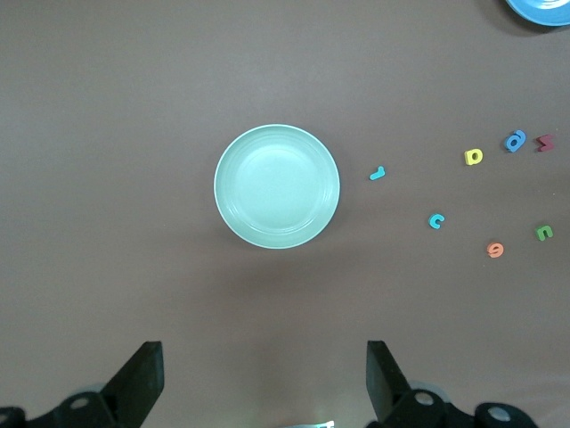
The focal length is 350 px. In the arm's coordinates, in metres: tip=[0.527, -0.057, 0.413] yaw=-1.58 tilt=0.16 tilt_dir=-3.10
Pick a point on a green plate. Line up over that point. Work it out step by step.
Green plate: pixel (276, 180)
Where the gripper would land: (278, 194)
Offset right in the image ~ -0.003 m
Offset up in the image ~ 0.024 m
Image right, in the arm's axes = (cos(yaw), sin(yaw)) = (cos(-1.58), sin(-1.58)) = (-0.009, -1.000)
Image up, in the arm's axes = (-sin(yaw), cos(yaw)) = (1.000, -0.009)
Move = offset right * image right + offset up * image up = -0.003 * (-0.009, -1.000) + 0.024 * (1.000, -0.009) = (0.024, 0.003) m
Target = tip + move = (0.527, -0.057) + (0.024, 0.003) = (0.551, -0.054) m
Distance to move = sqrt(0.024**2 + 0.003**2) = 0.024 m
Lined up to begin with (within 0.02 m)? 0.024 >= 0.02, so no
